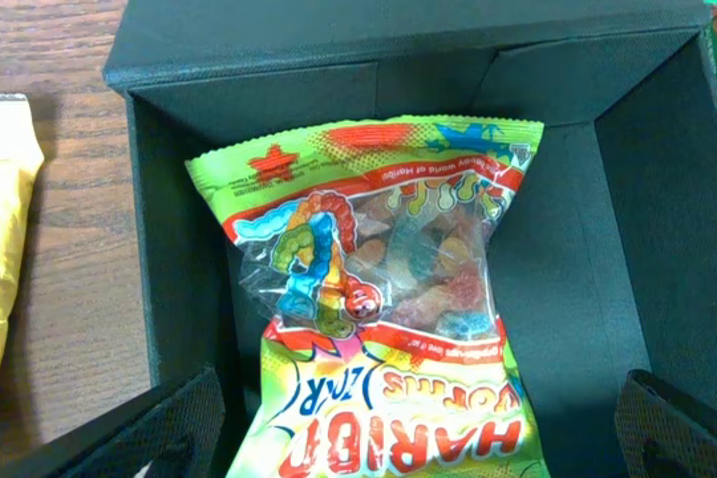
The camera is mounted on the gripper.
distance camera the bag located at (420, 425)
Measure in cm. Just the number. 16.2
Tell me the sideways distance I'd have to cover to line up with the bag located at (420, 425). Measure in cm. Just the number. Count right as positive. +0.2
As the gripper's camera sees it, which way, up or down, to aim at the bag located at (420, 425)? down
